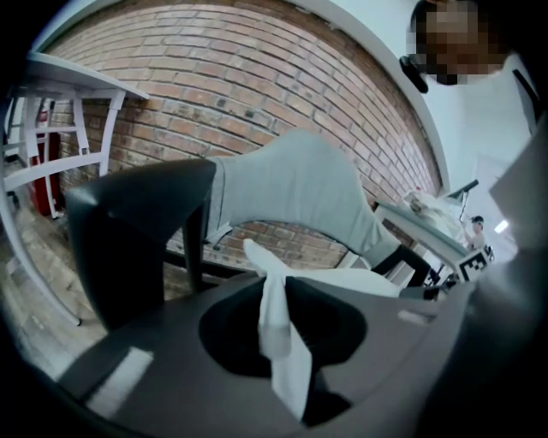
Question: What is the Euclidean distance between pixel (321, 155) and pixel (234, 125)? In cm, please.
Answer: About 32.1 cm.

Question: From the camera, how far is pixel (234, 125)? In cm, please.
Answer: Roughly 39.4 cm from the viewpoint.

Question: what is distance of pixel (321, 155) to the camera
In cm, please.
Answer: That's 32.5 cm.

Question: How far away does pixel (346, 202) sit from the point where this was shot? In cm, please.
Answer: The depth is 36.7 cm.

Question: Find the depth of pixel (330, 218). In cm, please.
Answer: About 37.7 cm.

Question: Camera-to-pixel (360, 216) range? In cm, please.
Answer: It's about 36.3 cm away.

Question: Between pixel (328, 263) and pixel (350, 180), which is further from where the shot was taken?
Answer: Pixel (328, 263) is further away.

